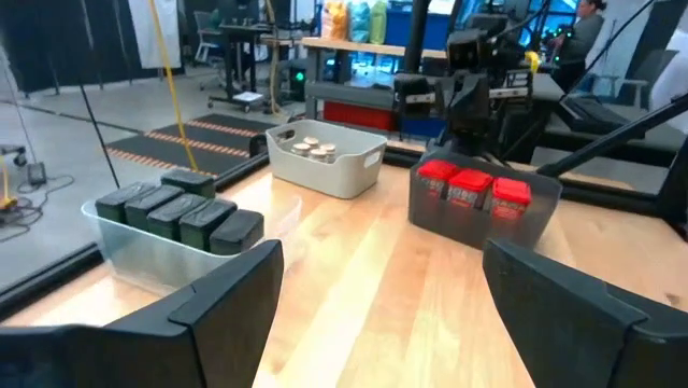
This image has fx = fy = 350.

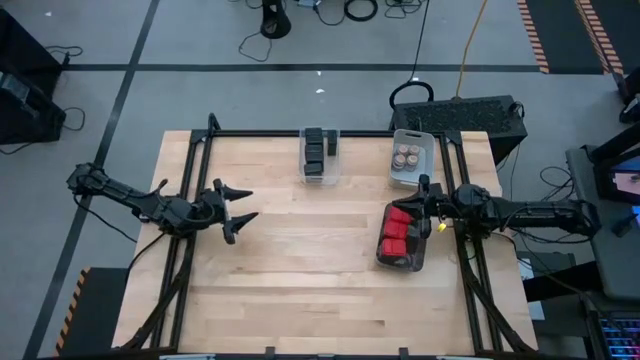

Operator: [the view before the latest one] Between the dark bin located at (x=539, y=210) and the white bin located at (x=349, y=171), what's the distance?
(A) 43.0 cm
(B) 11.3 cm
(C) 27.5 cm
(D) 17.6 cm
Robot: C
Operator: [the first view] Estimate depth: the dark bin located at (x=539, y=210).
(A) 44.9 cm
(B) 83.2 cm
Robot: A
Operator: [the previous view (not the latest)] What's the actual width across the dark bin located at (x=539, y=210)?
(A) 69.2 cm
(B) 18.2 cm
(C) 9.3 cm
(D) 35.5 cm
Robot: B
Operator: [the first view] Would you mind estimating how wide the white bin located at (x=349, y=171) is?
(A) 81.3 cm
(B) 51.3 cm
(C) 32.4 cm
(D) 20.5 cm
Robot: D
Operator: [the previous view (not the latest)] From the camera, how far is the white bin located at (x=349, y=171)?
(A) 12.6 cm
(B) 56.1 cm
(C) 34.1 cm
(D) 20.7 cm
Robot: B
